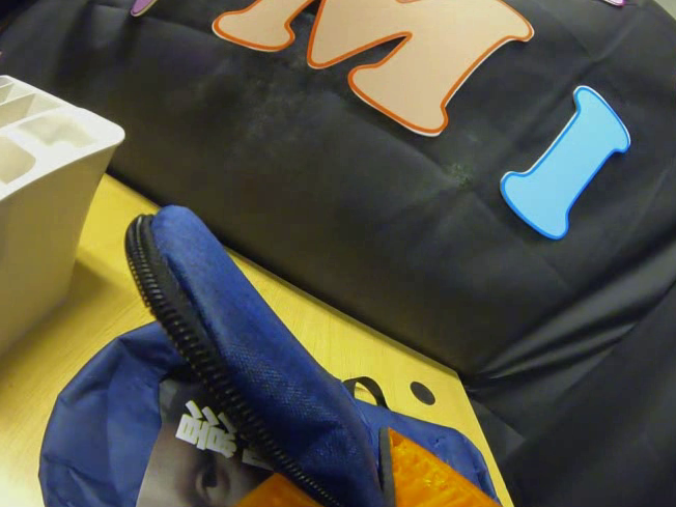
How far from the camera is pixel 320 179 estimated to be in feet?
1.479

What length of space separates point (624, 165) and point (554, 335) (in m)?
0.413

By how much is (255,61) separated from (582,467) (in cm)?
109.5

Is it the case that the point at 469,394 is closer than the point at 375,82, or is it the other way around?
the point at 375,82

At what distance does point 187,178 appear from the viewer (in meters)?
0.462

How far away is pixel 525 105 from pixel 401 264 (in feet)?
1.117

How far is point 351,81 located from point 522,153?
266mm

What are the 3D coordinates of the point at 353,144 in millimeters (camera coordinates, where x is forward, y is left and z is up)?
(425, -17, 167)

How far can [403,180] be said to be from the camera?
1.454 ft

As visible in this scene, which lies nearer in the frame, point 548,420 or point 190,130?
point 190,130

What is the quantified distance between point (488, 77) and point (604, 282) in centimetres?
48.6

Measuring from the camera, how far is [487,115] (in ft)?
1.285

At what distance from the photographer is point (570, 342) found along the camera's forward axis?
0.558 metres

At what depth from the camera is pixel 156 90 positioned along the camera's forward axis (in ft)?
1.306

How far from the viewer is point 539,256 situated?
48.0cm

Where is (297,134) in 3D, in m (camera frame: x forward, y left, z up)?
(0.424, 0.059, 0.185)

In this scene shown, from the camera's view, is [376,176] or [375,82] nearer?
[375,82]

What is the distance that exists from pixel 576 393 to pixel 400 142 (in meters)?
0.758

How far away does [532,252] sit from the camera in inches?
18.78

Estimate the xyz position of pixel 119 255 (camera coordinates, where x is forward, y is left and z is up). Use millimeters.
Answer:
(349, 274, 6)

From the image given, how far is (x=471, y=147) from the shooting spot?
414 millimetres
